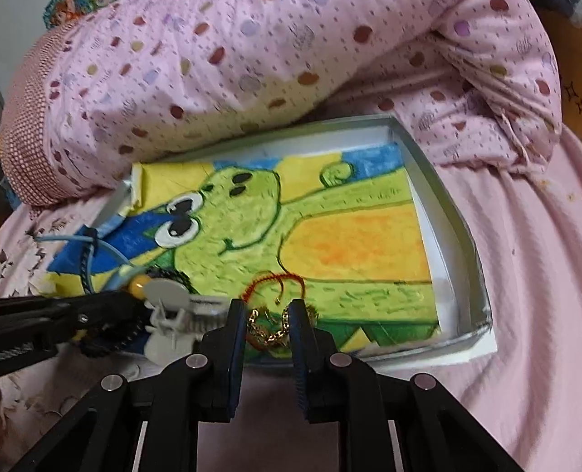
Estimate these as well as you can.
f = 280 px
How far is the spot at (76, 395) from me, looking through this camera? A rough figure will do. Approximately 0.15m
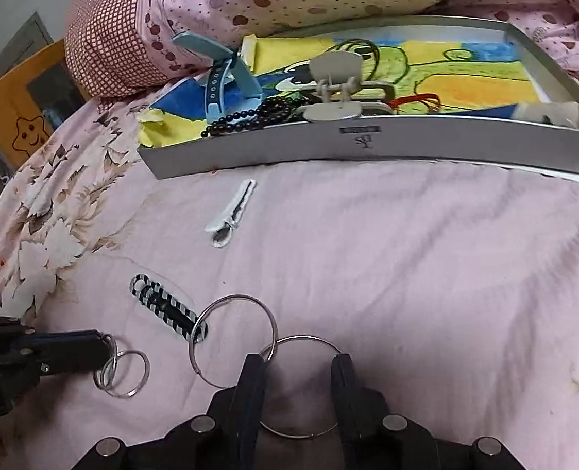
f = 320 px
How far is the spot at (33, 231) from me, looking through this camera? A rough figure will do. Approximately 0.27m
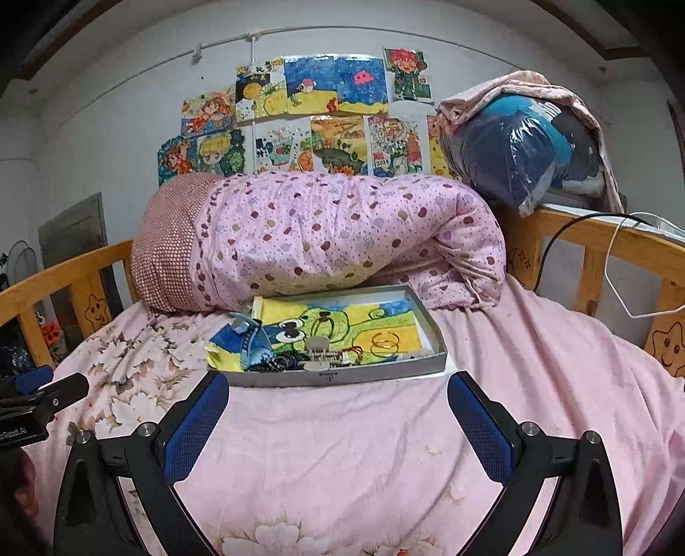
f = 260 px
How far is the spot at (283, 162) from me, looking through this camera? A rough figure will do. Approximately 1.08m
